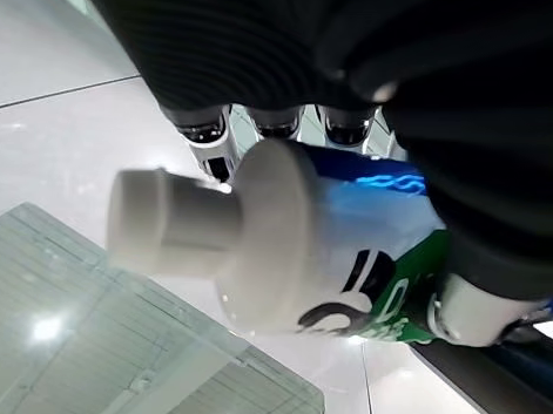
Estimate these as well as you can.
Depth to the point at (224, 79), please.
(1) 13 cm
(2) 7 cm
(3) 4 cm
2
Depth to the point at (423, 170), please.
(1) 13 cm
(2) 7 cm
2
Depth to the point at (500, 289), please.
(1) 8 cm
(2) 32 cm
(3) 16 cm
(4) 65 cm
1
Depth to the point at (545, 283), please.
(1) 10 cm
(2) 7 cm
2
Depth to the point at (129, 231), please.
(1) 8 cm
(2) 6 cm
1
Depth to the point at (156, 92), please.
(1) 15 cm
(2) 3 cm
(3) 5 cm
(4) 8 cm
4
What distance separates the point at (430, 287) from the camera?
(1) 1 cm
(2) 10 cm
(3) 3 cm
(4) 5 cm
2
